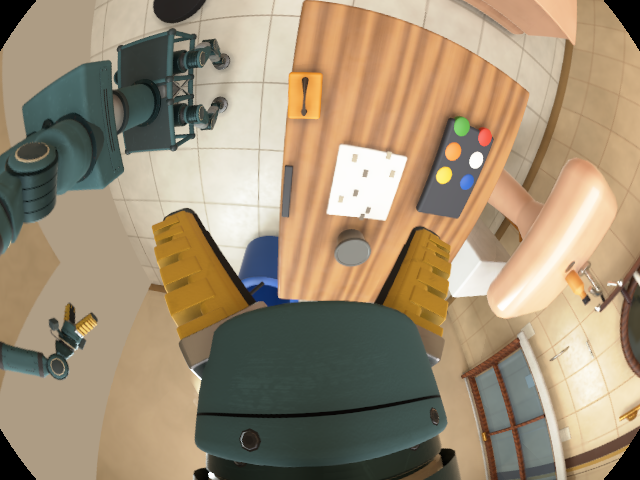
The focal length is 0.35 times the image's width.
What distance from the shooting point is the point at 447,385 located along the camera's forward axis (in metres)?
1.605

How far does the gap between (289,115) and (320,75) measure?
9.3cm

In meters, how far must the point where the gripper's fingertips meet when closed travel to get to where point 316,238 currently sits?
0.457

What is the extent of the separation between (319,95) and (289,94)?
0.175ft

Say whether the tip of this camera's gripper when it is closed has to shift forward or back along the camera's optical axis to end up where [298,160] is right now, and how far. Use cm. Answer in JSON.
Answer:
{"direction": "forward", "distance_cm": 32.0}

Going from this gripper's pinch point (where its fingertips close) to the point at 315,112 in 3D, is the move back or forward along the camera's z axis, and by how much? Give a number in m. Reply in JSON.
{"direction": "forward", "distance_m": 0.242}

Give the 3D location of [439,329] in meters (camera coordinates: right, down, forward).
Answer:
(0.039, 0.030, 0.063)

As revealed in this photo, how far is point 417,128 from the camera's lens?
39.4cm

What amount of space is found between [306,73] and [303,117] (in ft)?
0.276

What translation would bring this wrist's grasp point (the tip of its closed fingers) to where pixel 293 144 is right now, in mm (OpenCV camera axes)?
(-45, -189, 297)

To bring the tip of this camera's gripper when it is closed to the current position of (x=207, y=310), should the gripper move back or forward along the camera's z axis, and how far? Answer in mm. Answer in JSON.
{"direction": "back", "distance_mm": 61}

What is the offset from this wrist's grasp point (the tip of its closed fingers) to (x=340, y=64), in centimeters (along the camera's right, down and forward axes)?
(4.4, -31.4, 19.6)

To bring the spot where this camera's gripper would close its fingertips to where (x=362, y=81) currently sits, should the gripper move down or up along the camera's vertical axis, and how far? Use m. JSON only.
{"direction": "up", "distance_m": 0.292}

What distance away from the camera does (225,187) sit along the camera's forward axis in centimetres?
135.8

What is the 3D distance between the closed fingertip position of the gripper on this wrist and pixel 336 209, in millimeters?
402

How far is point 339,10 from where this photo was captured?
24.2 centimetres

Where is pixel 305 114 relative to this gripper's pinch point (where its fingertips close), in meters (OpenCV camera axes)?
(-0.018, -0.215, 0.225)

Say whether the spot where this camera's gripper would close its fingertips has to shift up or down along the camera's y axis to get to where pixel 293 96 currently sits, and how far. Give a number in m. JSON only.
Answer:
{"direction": "up", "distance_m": 0.253}

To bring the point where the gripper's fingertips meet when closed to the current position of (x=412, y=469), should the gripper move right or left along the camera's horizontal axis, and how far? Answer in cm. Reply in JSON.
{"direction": "right", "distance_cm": 2.4}

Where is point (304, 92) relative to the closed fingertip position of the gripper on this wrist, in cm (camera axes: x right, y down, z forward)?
(-1.8, -24.4, 19.7)
